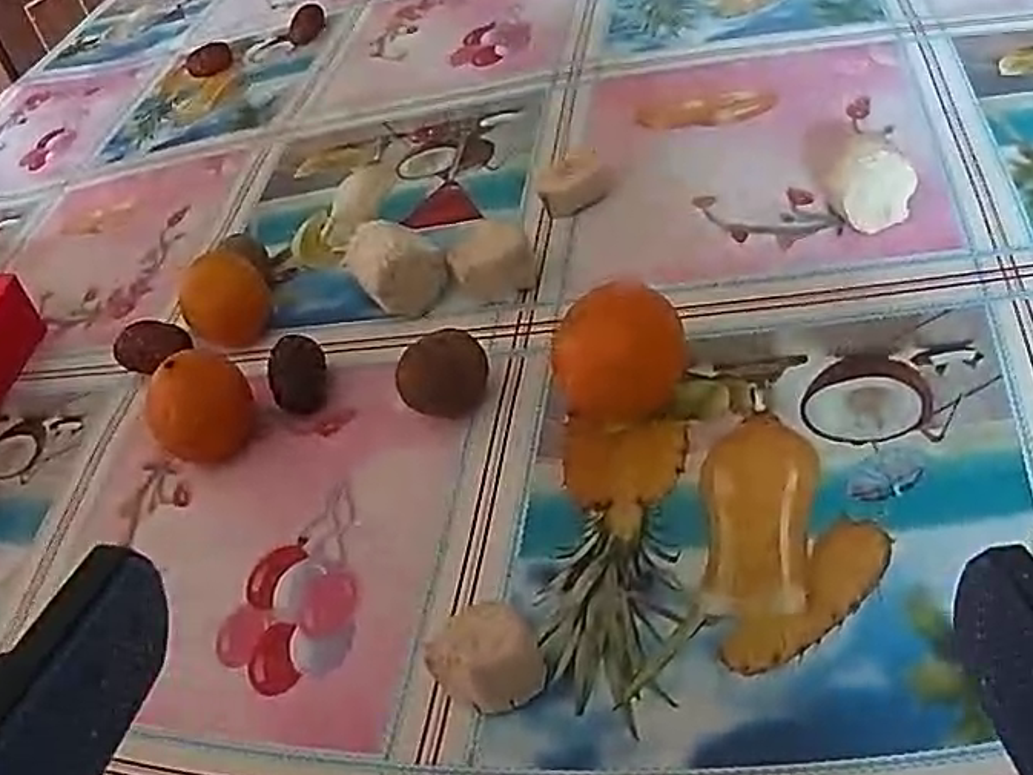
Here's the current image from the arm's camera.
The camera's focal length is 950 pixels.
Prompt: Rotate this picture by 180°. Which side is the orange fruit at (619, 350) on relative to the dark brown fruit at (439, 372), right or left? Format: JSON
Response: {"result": "left"}

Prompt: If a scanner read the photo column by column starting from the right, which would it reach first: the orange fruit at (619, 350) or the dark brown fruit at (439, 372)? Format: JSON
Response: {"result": "the orange fruit"}

